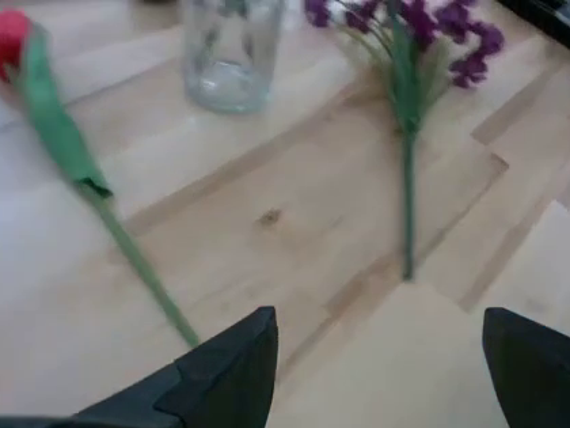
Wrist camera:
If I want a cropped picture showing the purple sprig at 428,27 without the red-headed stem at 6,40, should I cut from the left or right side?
left

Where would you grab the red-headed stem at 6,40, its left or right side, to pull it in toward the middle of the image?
right

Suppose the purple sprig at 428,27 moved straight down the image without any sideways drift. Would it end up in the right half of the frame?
yes

